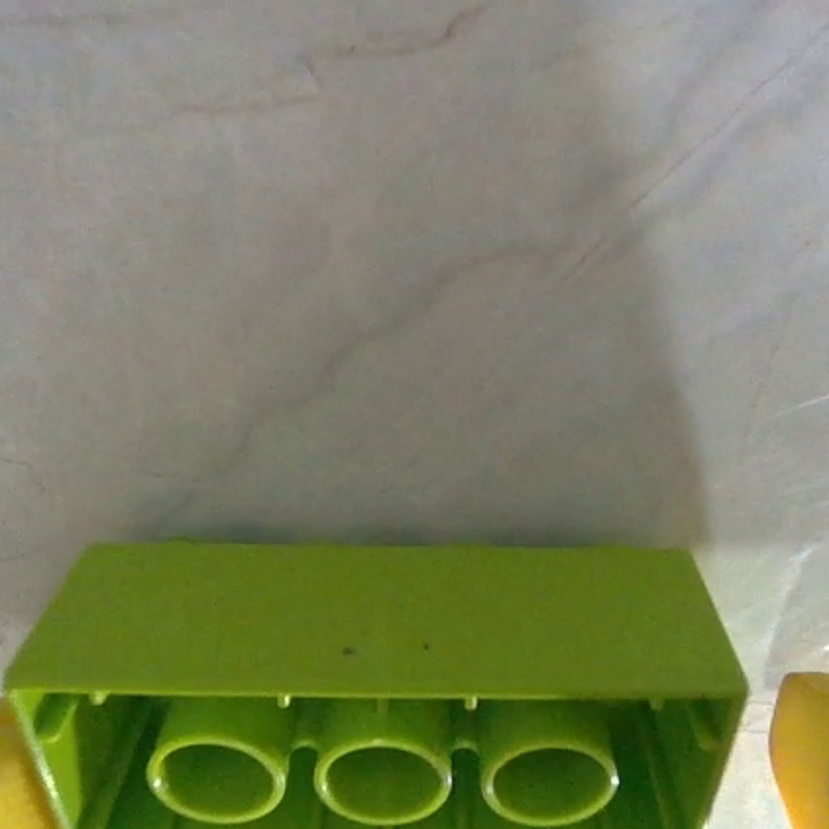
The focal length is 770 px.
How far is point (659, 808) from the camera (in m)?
0.079
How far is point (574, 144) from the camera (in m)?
0.065
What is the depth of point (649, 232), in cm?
6.9
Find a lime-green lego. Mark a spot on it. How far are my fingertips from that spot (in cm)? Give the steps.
Where the fingertips would meet: at (451, 716), depth ≈ 9.3 cm
Lime-green lego: at (444, 718), depth ≈ 7.4 cm
Ahead = object depth - fingertip depth = 7.4 - 9.3 = -1.9 cm
Right of the fingertips ≈ -0.1 cm
Down from the fingertips ≈ -0.7 cm
Total distance = sqrt(ahead^2 + right^2 + down^2) = sqrt((-1.9)^2 + (-0.1)^2 + (-0.7)^2) = 2.0 cm
